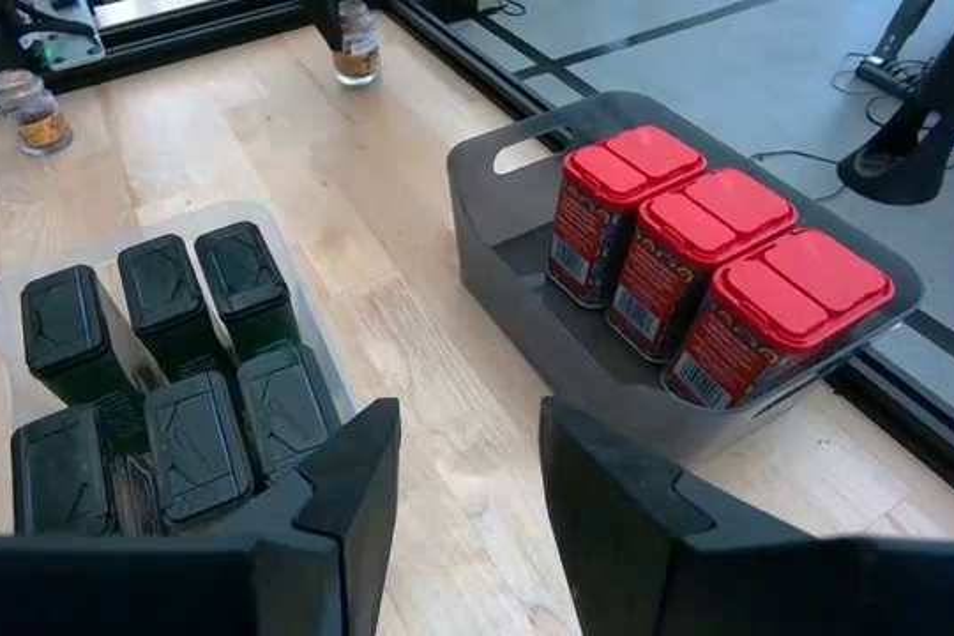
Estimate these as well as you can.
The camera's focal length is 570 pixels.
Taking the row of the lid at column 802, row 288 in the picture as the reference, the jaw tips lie below it.
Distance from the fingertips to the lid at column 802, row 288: 20.0 centimeters.
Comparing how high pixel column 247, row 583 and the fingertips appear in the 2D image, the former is lower.
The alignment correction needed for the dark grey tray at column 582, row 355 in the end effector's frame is 6.4 centimeters to the right and 4.8 centimeters down.
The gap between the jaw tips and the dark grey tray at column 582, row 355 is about 15.7 centimeters.
